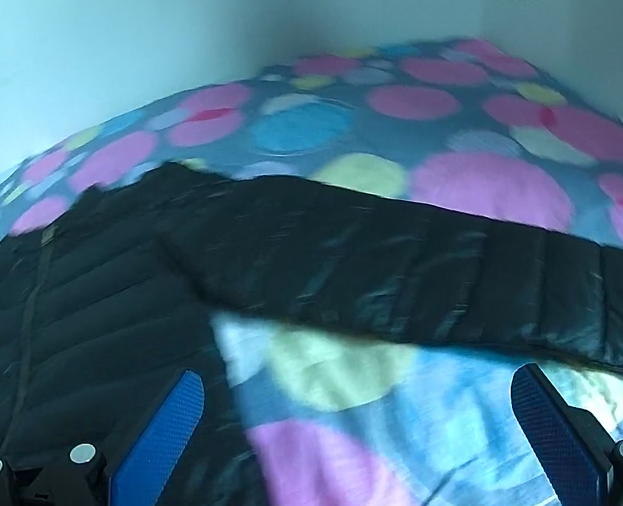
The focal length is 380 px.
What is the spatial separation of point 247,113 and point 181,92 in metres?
0.248

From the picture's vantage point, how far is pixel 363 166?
41.4 centimetres

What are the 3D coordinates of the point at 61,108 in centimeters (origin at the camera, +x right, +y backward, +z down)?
(-55.5, -66.3, -31.3)

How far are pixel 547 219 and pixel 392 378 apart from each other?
0.221 meters

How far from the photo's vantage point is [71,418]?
0.668 feet

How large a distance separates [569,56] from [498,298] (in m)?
0.653

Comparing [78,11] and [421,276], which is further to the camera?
[78,11]

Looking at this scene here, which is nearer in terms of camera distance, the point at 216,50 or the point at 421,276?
the point at 421,276

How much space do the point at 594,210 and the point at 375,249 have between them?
238 millimetres

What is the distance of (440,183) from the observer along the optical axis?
1.222 feet

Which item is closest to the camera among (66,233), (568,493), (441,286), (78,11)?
(568,493)

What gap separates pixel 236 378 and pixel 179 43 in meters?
0.698

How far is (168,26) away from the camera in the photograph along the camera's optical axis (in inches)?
25.14

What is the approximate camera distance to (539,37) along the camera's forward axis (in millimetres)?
613

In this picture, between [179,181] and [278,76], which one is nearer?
[179,181]

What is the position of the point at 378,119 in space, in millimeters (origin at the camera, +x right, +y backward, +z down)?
(89, -502, -185)

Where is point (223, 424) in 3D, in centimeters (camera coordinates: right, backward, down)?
(-5.1, -19.6, 9.4)

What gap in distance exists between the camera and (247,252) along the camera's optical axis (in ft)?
0.988

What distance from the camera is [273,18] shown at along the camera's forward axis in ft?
2.256

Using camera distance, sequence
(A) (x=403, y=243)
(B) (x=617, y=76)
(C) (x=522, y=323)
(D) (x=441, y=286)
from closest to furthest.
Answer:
(C) (x=522, y=323)
(D) (x=441, y=286)
(A) (x=403, y=243)
(B) (x=617, y=76)

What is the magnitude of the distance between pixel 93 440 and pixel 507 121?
0.583 m

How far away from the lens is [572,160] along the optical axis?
1.244 ft

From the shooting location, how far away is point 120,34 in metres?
0.616
